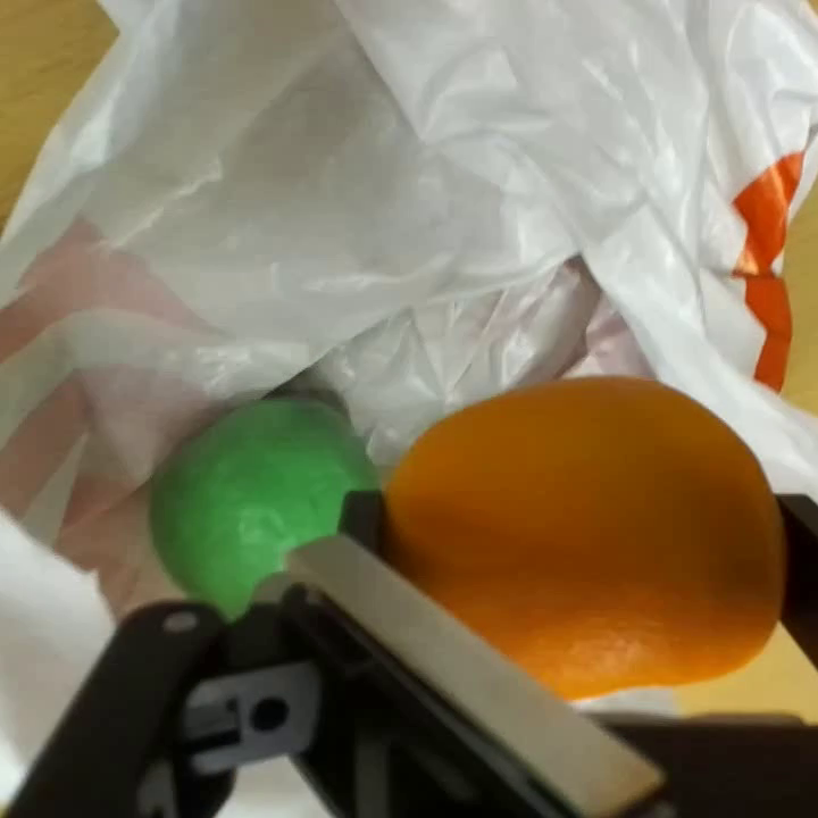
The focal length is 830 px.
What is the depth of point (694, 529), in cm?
13.1
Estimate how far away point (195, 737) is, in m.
0.104
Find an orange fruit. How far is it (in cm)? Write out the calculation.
Pixel: (586, 518)
Edge pixels: (560, 382), (606, 692)
Span in the image = sqrt((606 - 560)^2 + (692 - 382)^2) = 313 px
Actual span ≈ 5.3 cm
Depth = focal length * actual span / span in the image = 830 * 5.3 / 313 = 14.1 cm
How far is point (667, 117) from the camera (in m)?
0.218
